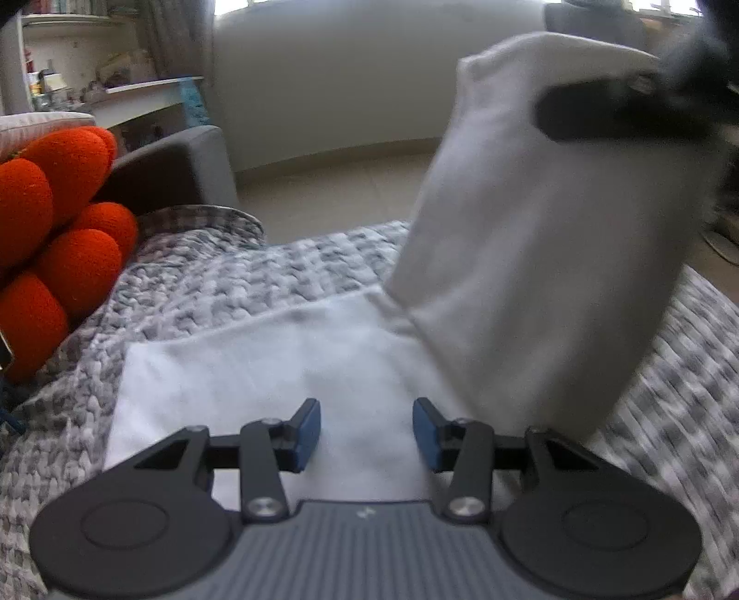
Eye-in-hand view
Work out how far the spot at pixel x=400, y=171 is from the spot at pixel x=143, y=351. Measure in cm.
Roughly 170.2 cm.
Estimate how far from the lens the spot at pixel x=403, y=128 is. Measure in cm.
Around 176.7 cm.
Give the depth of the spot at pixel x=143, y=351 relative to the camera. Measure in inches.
7.8 in from the camera.
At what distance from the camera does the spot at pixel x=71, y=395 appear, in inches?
Its depth is about 8.3 in.
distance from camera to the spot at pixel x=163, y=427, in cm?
Roughly 16.2 cm.
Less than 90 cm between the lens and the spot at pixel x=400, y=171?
No
